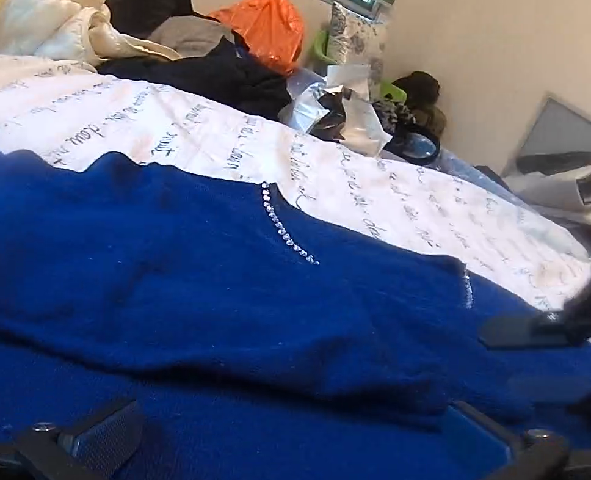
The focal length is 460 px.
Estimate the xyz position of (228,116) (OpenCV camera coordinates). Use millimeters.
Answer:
(-84, -159, 564)

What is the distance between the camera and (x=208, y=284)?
21.9 centimetres

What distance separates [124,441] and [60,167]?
237 millimetres

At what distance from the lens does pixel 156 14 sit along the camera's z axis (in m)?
0.801

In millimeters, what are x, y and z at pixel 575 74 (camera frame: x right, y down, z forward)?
(1476, -933, 1993)

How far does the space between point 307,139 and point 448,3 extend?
2659 mm

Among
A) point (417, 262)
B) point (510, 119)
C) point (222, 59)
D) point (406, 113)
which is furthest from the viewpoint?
point (510, 119)

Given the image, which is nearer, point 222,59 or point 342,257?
point 342,257

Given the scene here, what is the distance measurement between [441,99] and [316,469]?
2.937 meters

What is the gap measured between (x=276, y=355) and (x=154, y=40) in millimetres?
807

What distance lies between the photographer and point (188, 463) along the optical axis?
131 mm

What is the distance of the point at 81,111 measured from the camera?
0.396 m

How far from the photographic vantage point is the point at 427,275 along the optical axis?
0.349 meters

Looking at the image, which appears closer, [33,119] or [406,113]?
[33,119]

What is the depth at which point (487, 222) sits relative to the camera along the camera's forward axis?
62.7 cm

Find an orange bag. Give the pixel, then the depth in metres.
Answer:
(270, 22), 1.367 metres

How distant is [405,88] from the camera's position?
2654 mm

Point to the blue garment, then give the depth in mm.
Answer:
(191, 278), 219 mm

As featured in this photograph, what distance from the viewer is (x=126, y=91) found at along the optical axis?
50.6 centimetres
